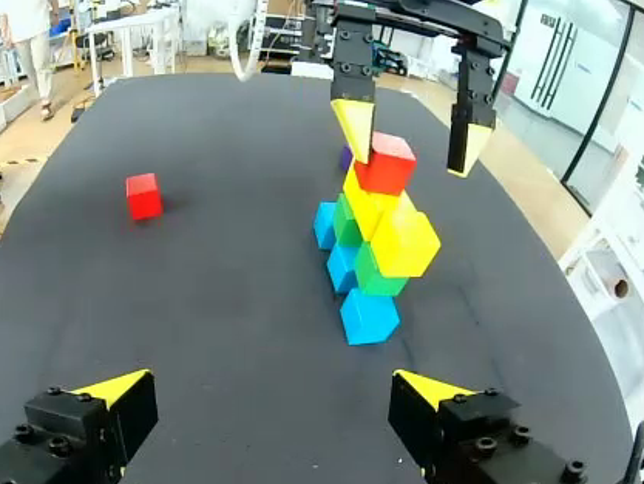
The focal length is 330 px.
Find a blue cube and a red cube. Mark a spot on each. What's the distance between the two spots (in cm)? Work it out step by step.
Blue cube: pixel (369, 317), depth: about 21.4 cm
Red cube: pixel (142, 186), depth: about 27.4 cm
Gap across the image: about 21.6 cm
Depth gap = 27.4 - 21.4 = 6.0 cm
Distance = sqrt(gap across the image^2 + depth gap^2) = sqrt(21.6^2 + 6.0^2) = 22.4 cm
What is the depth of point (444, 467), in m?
0.060
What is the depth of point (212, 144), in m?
0.389
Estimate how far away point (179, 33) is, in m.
2.845
